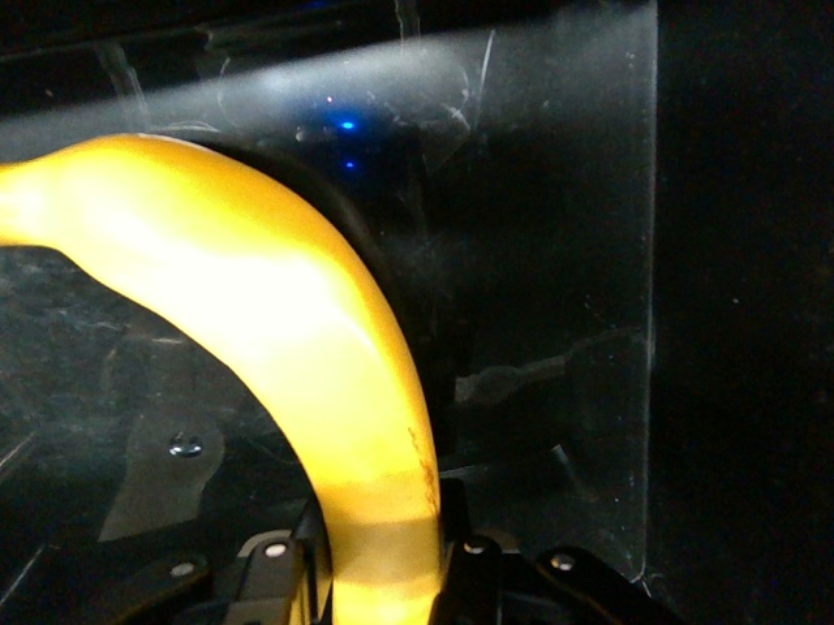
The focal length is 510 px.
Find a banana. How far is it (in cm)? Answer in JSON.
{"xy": [299, 339], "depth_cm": 9.7}
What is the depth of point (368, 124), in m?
0.12
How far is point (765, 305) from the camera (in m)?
0.11
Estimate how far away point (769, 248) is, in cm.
10.7
